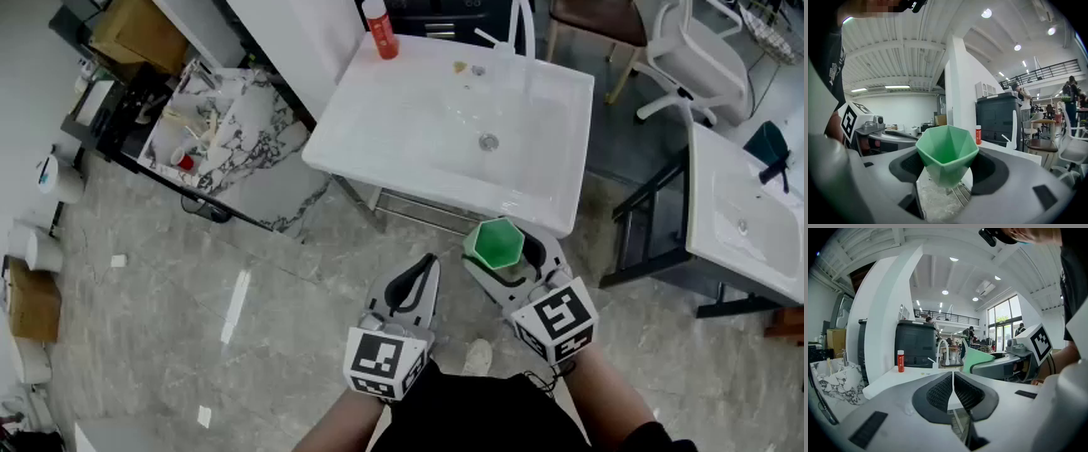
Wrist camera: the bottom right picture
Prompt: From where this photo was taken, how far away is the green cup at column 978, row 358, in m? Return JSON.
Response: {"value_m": 0.129}

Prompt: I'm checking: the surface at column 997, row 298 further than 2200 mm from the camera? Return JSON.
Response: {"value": true}

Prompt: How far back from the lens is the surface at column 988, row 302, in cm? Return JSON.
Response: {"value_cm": 497.9}

